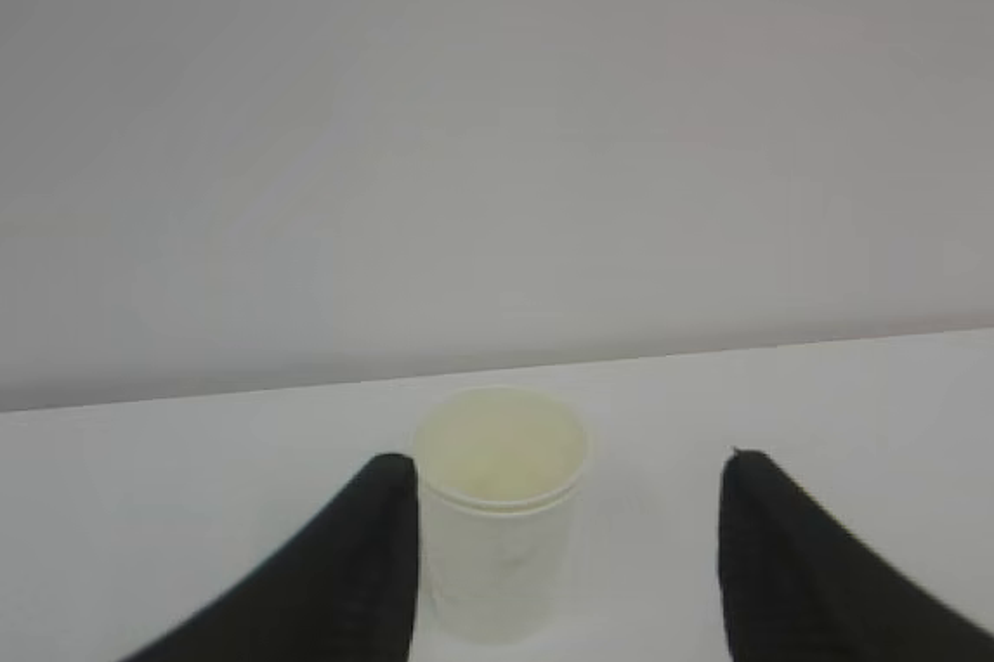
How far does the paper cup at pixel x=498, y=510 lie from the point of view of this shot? about 307 millimeters
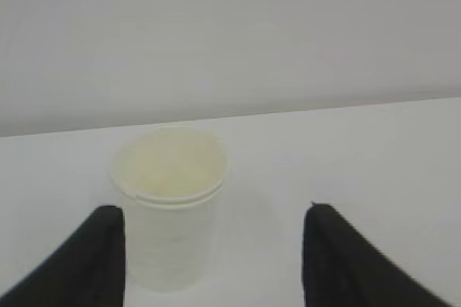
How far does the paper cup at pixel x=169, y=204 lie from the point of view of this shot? about 288 millimeters
